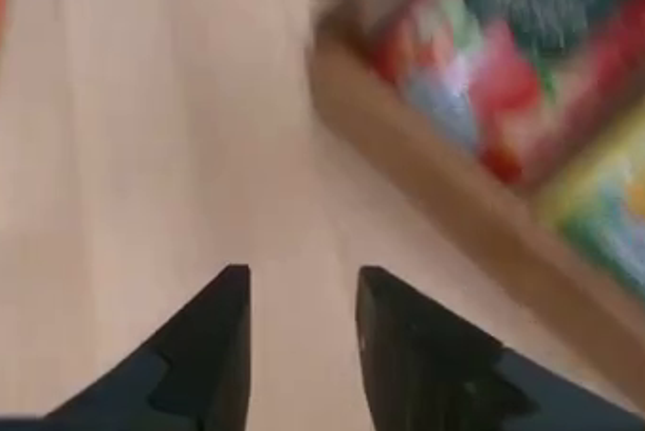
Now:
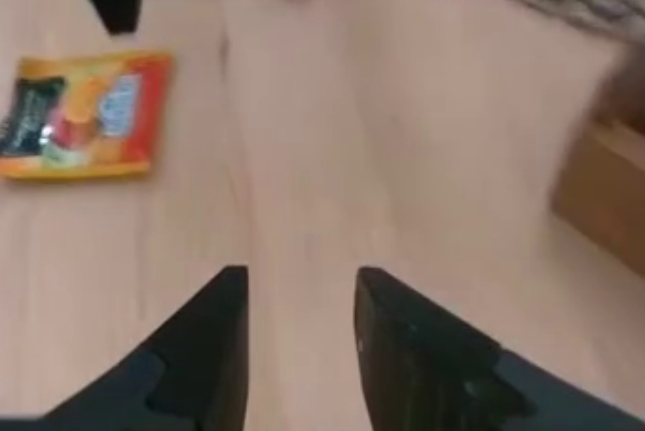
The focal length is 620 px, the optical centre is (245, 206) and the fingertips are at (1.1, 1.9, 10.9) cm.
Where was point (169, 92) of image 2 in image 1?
[3, 8]
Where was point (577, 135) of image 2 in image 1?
[308, 55]
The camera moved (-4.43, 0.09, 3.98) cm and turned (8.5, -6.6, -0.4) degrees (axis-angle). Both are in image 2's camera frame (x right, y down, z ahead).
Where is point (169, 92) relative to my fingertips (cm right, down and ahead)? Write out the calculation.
Same point in image 1: (3, 8)
Lens distortion: small
With the camera's turn undone = (3, 8) rotated by (-8.5, 6.6, 0.4) degrees = (90, 109)
Parallax in x = 90 − 169 = -79 px
Pixels from centre = 90 − 245 = -155 px
Depth = (focal length × move right − pixels from centre × move ahead) ÷ parallax = (620 × (-4.43) − (-155) × 3.98) ÷ (-79) = (-2746.6 − (-616.9)) ÷ (-79) = -2129.7 ÷ (-79) = 27.0 cm
Right of the camera = (x − centre x) × depth ÷ focal length = (169 − 245) × 27.0 ÷ 620 = -3.3 cm
Down from the camera = (y − centre y) × depth ÷ focal length = (92 − 206) × 27.0 ÷ 620 = -5.0 cm
From the fingertips = (right, down, depth) − fingertips = (-3.3, -5.0, 27.0) − (1.1, 1.9, 10.9) = (-4.4, -6.9, 16.1) cm
Between the fingers? no
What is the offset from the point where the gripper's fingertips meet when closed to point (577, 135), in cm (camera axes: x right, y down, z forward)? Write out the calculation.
Same point in image 1: (308, 55)
Lens distortion: small
With the camera's turn undone = (308, 55) rotated by (-8.5, 6.6, 0.4) degrees = (380, 149)
Parallax in x = 380 − 577 = -197 px
Pixels from centre = 380 − 245 = 135 px
Depth = (focal length × move right − pixels from centre × move ahead) ÷ parallax = (620 × (-4.43) − 135 × 3.98) ÷ (-197) = (-2746.6 − 537.3) ÷ (-197) = -3283.9 ÷ (-197) = 16.7 cm
Right of the camera = (x − centre x) × depth ÷ focal length = (577 − 245) × 16.7 ÷ 620 = 8.9 cm
Down from the camera = (y − centre y) × depth ÷ focal length = (135 − 206) × 16.7 ÷ 620 = -1.9 cm
From the fingertips = (right, down, depth) − fingertips = (8.9, -1.9, 16.7) − (1.1, 1.9, 10.9) = (7.8, -3.8, 5.8) cm
Between the fingers? no
